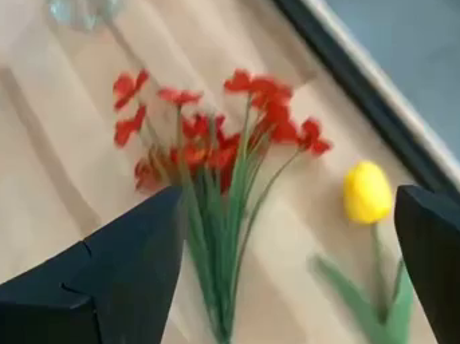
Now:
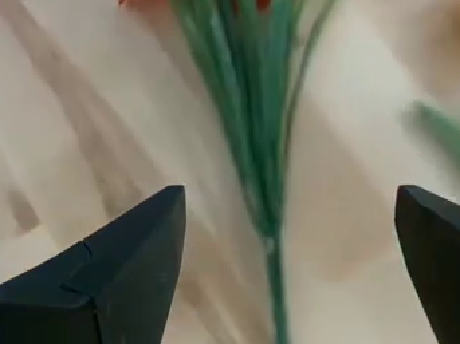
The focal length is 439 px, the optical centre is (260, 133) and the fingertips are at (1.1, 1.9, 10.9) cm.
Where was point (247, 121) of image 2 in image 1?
[211, 261]
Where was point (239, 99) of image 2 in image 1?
[206, 245]
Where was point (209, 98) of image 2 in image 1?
[189, 251]
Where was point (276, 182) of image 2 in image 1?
[229, 306]
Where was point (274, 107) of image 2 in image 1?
[229, 253]
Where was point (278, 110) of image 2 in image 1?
[232, 256]
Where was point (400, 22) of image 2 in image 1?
[308, 202]
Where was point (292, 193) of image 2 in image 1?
[238, 317]
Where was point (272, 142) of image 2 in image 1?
[227, 277]
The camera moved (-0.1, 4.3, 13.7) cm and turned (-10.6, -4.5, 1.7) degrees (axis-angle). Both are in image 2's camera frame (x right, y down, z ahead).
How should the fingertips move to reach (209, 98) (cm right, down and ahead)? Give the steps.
In image 1: (189, 251)
Lens distortion: small
Corrected for the turn = (189, 251) rotated by (10.6, 4.5, -1.7) degrees = (228, 168)
Disparity in y = 168 - 98 = 70 px
Pixels from centre = 168 - 133 = 35 px
Depth = (focal length * move down - pixels from centre * move ahead) / disparity = (439 * 4.3 - 35 * 13.7) / 70 = (1887.7 - 479.5) / 70 = 1408.2 / 70 = 20.1 cm
Right of the camera = (x - centre x) * depth / focal length = (209 - 260) * 20.1 / 439 = -2.3 cm
Down from the camera = (y - centre y) * depth / focal length = (98 - 133) * 20.1 / 439 = -1.6 cm
Offset = (right, down, depth) - fingertips = (-2.3, -1.6, 20.1) - (1.1, 1.9, 10.9) = (-3.4, -3.5, 9.2) cm
If I closed now, would that point be between the fingertips? no
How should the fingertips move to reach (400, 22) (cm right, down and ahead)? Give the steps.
In image 1: (308, 202)
Lens distortion: small
Corrected for the turn = (308, 202) rotated by (10.6, 4.5, -1.7) degrees = (343, 119)
Disparity in y = 119 - 22 = 97 px
Pixels from centre = 119 - 133 = -14 px
Depth = (focal length * move down - pixels from centre * move ahead) / disparity = (439 * 4.3 - (-14) * 13.7) / 97 = (1887.7 - (-191.8)) / 97 = 2079.5 / 97 = 21.4 cm
Right of the camera = (x - centre x) * depth / focal length = (400 - 260) * 21.4 / 439 = 6.8 cm
Down from the camera = (y - centre y) * depth / focal length = (22 - 133) * 21.4 / 439 = -5.4 cm
Offset = (right, down, depth) - fingertips = (6.8, -5.4, 21.4) - (1.1, 1.9, 10.9) = (5.7, -7.3, 10.5) cm
If I closed now, would that point be between the fingertips? no
